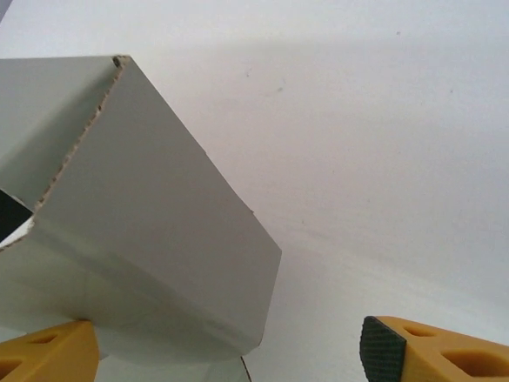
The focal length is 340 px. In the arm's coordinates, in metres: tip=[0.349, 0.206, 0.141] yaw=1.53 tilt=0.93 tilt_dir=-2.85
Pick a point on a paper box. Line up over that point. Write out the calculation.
Paper box: pixel (138, 243)
Going straight down, the gripper lands at: (321, 345)
Gap right in the image ≈ -0.012 m
Gap up in the image ≈ 0.020 m
Image right, in the arm's axes = (cos(yaw), sin(yaw)) = (cos(1.53), sin(1.53)) = (0.041, 0.999)
Image up, in the arm's axes = (-sin(yaw), cos(yaw)) = (-0.999, 0.041)
Move = gap right × image right + gap up × image up = -0.012 × (0.041, 0.999) + 0.020 × (-0.999, 0.041) = (-0.020, -0.011) m
Goal = tip + move = (0.349, 0.206) + (-0.020, -0.011) = (0.329, 0.195) m
Distance to move = √((-0.020)² + (-0.011)²) = 0.023 m
Lined up before the move (within 0.02 m)? 0.023 ≥ 0.02, so no
